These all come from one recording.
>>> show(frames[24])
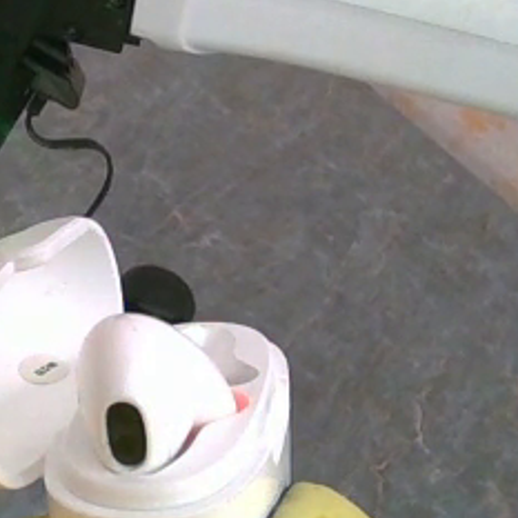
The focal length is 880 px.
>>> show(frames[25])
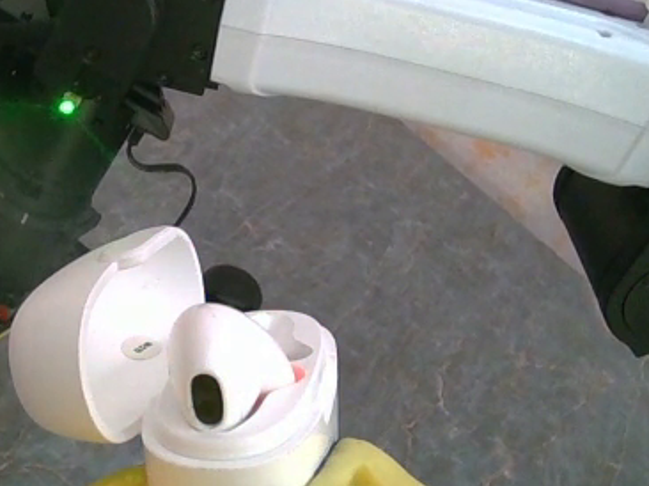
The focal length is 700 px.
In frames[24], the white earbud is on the left.
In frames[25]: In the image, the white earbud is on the left.
